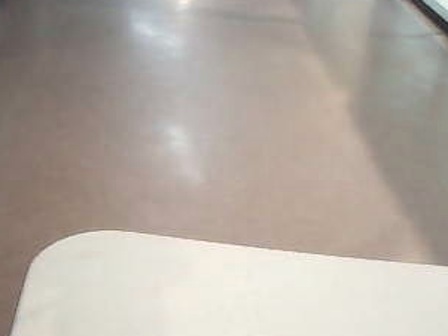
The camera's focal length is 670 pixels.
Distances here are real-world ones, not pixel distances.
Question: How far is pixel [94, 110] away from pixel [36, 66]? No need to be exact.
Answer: ~43 cm

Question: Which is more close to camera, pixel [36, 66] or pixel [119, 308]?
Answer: pixel [119, 308]

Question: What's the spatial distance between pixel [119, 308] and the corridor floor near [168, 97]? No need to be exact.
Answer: ~196 cm

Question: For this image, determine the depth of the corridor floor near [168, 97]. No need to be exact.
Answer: ~228 cm

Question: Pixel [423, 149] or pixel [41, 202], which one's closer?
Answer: pixel [41, 202]

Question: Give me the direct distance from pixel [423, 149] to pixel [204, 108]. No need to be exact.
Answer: ~69 cm

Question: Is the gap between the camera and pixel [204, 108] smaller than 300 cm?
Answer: yes

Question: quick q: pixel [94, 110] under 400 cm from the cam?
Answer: yes

